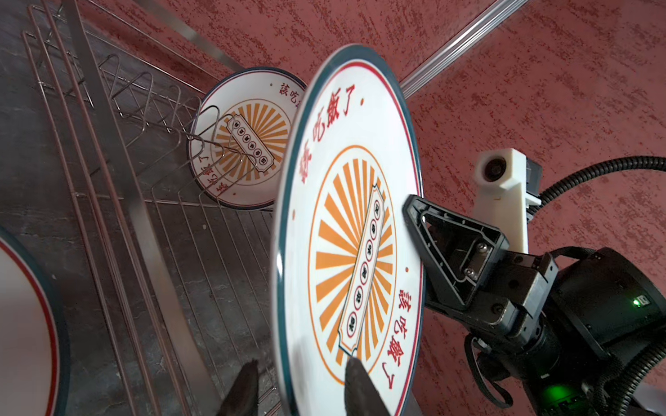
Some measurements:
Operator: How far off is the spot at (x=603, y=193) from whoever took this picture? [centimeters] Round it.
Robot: 64 centimeters
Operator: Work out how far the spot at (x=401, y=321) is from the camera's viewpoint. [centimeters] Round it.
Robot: 20 centimeters
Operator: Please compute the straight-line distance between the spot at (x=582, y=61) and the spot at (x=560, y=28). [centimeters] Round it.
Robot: 9 centimeters
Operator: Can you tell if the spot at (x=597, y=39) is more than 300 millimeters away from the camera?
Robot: yes
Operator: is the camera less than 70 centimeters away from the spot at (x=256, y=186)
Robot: yes
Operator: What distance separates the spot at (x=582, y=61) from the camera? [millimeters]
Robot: 698 millimeters
